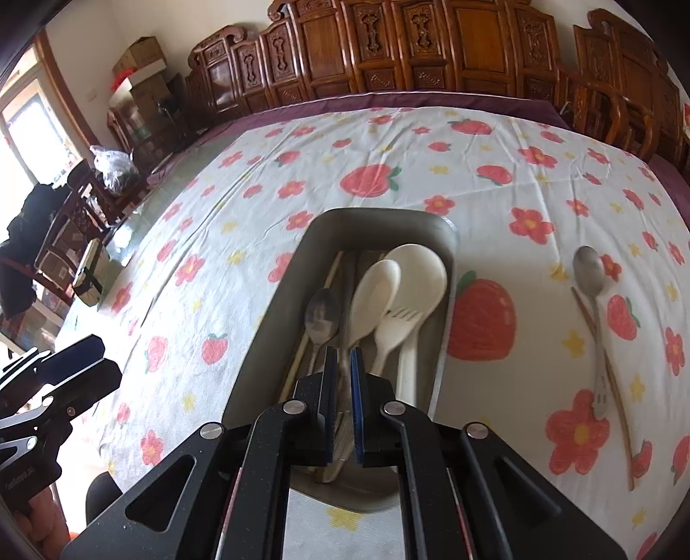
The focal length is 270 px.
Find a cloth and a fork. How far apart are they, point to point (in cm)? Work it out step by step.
Cloth: at (525, 193), depth: about 25.3 cm
Fork: at (396, 325), depth: about 18.4 cm
Difference across the image: about 23.5 cm
Depth difference = 25.3 - 18.4 = 6.9 cm
Straight-line distance = sqrt(difference across the image^2 + depth difference^2) = sqrt(23.5^2 + 6.9^2) = 24.5 cm
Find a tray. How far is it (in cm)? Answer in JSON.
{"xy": [372, 232], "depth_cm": 23.0}
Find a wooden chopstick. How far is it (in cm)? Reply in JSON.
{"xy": [339, 257], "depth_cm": 25.6}
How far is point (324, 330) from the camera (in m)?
0.208
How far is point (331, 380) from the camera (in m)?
0.095
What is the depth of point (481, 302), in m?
0.199
